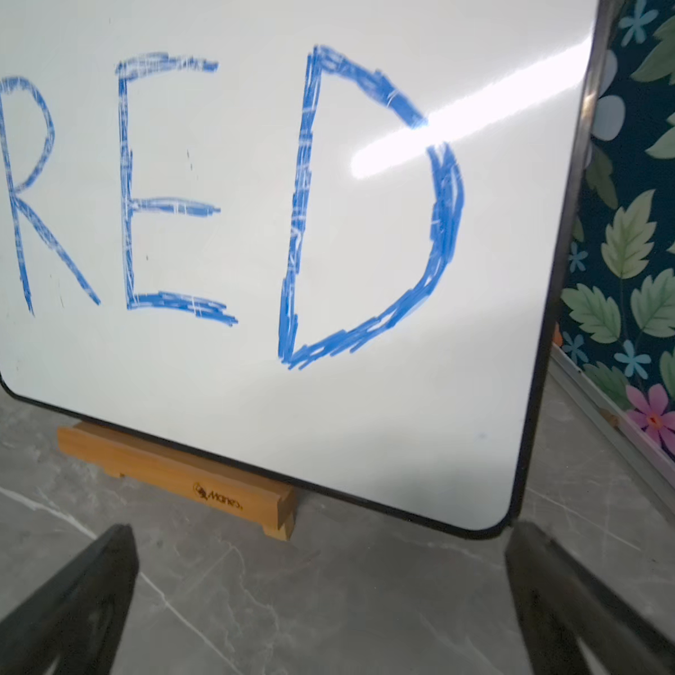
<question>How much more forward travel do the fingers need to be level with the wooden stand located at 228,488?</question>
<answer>Around 0.109 m</answer>
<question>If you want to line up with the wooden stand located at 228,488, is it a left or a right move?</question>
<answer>Left</answer>
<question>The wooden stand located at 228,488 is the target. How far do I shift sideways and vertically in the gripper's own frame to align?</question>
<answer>0.054 m left / 0.103 m down</answer>
